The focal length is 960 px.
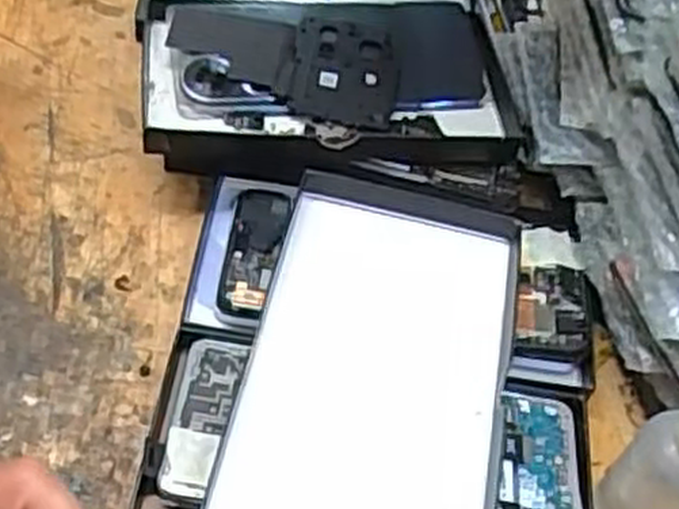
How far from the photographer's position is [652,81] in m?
0.378

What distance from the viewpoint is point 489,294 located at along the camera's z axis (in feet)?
1.783

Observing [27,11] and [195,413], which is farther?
[27,11]

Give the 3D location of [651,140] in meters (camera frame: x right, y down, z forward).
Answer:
(0.127, -0.047, 0.397)

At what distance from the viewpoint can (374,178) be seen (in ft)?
1.453

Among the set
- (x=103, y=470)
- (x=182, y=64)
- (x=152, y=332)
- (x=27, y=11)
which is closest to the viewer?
(x=103, y=470)

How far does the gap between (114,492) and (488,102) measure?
0.860ft

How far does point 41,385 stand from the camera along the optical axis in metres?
0.388

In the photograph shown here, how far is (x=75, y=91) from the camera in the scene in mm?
497

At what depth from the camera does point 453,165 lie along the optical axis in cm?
45.5

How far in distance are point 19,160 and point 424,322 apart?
0.794 feet

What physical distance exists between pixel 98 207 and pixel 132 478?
14.0 centimetres

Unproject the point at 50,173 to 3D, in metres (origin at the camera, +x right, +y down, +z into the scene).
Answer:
(-0.140, -0.039, 0.459)

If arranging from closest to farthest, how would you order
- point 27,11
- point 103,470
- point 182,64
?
point 103,470 < point 182,64 < point 27,11

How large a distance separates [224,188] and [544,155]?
151 mm

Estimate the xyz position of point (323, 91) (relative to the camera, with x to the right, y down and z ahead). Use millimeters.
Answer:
(-8, -79, 466)

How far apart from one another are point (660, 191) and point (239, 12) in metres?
0.226

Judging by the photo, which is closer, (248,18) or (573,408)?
(573,408)

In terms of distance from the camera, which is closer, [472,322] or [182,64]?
[182,64]

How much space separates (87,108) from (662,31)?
278mm

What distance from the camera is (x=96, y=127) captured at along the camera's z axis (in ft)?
1.579

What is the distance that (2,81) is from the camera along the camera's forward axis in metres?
0.490

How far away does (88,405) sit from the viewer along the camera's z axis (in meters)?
0.386
